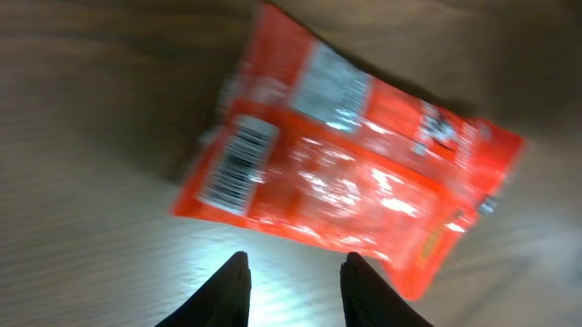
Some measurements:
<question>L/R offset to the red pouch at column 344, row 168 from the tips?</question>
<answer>0.9in right</answer>
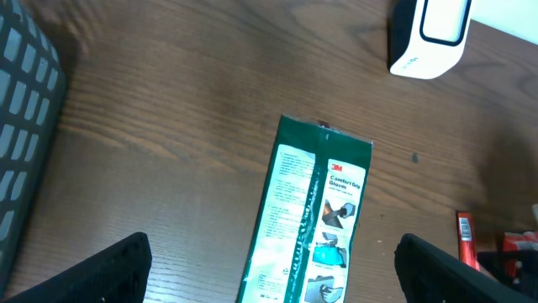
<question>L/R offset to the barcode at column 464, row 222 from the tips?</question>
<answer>11.6in right</answer>
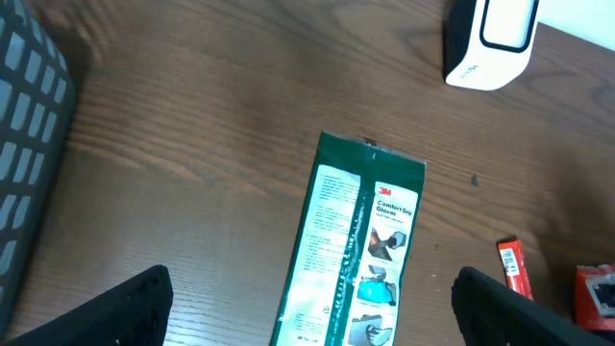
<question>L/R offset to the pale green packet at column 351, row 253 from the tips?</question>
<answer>1.8in right</answer>
